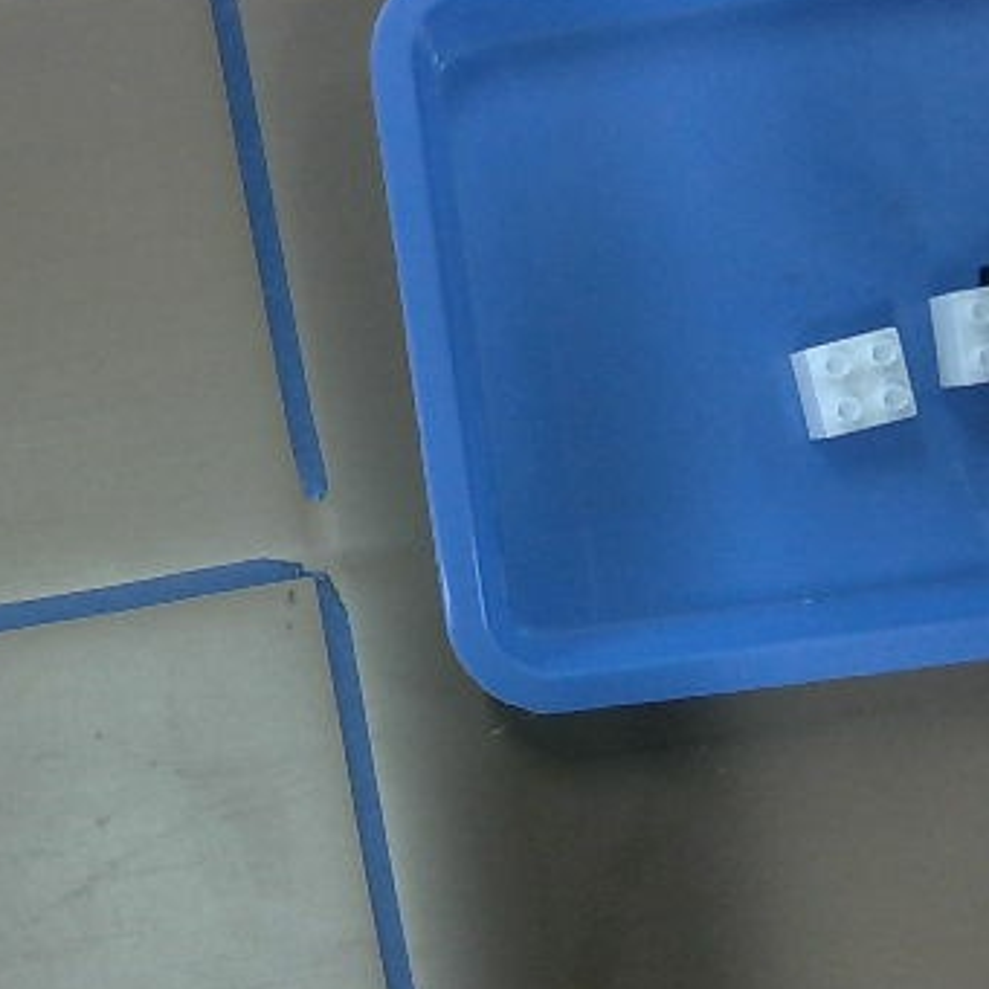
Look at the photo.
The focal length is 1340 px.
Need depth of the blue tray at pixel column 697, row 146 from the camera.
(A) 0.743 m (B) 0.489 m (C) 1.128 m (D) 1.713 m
(B) 0.489 m
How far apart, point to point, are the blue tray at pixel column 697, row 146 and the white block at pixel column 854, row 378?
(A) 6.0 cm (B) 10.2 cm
(B) 10.2 cm
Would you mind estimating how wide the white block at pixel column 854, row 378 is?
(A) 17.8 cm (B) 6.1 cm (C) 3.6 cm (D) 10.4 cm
(C) 3.6 cm
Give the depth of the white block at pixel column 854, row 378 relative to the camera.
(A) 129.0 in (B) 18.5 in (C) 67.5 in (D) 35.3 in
(B) 18.5 in
